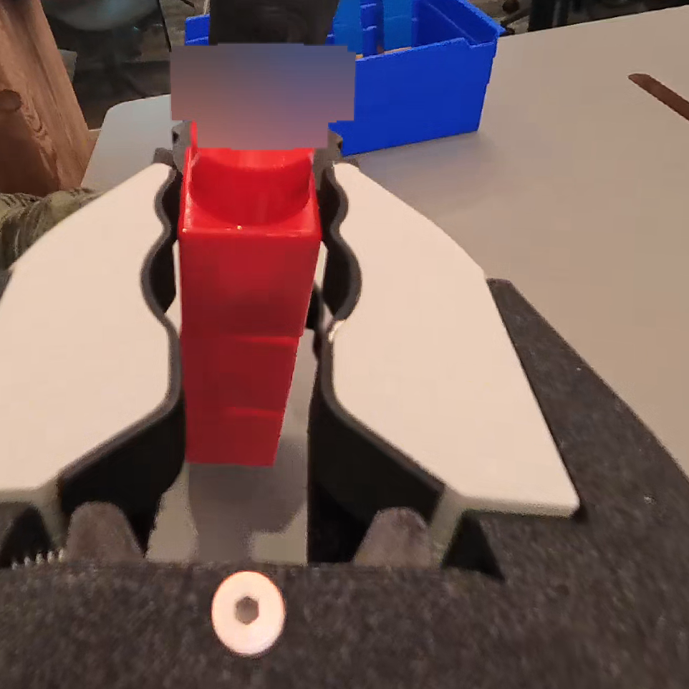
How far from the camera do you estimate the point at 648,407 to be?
1.185ft

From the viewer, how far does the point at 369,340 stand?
0.279 ft

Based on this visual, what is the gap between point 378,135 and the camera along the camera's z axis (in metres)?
0.53

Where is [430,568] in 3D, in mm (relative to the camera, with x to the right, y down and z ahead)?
(7, 19, 61)

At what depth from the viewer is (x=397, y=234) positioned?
10.4 cm

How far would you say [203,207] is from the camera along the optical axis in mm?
115

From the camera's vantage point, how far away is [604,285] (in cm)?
42.0

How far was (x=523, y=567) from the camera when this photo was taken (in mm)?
66

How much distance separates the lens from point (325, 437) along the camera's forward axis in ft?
0.26

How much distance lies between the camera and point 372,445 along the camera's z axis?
7.3 centimetres

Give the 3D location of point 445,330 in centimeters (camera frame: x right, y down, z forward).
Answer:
(1.3, -0.3, 8.8)
